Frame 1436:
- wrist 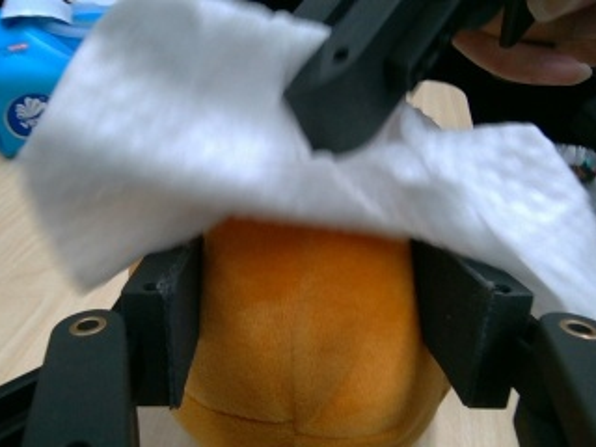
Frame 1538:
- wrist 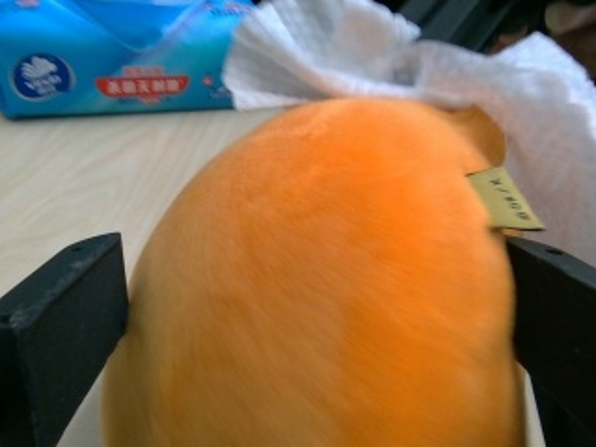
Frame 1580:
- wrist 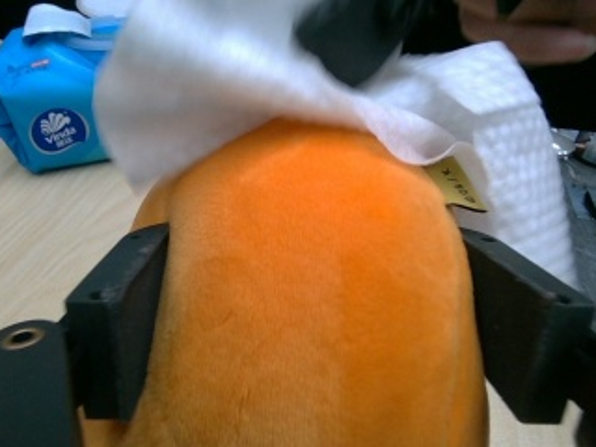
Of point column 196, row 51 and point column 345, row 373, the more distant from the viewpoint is point column 196, row 51.
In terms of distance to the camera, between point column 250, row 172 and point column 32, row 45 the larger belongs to point column 32, row 45.
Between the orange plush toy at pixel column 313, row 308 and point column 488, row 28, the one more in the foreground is the orange plush toy at pixel column 313, row 308.
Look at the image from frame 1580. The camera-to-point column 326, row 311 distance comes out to 6.7 centimeters.
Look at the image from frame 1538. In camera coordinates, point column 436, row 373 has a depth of 6.8 centimeters.
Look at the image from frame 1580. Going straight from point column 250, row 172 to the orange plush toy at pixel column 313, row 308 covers 3.0 centimeters.
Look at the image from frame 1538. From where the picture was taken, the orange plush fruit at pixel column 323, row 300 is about 7.2 centimeters away.
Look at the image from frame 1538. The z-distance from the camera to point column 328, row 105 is 9.7 centimeters.
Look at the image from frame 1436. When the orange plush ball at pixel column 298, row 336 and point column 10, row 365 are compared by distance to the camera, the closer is the orange plush ball at pixel column 298, row 336.
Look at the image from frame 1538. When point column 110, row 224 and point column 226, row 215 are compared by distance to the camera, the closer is point column 226, row 215.
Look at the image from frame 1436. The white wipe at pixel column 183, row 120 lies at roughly 6.8 centimeters from the camera.
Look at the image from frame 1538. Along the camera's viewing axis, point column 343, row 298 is 7.2 centimeters out.
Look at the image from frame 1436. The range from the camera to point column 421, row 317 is 9.1 centimeters.
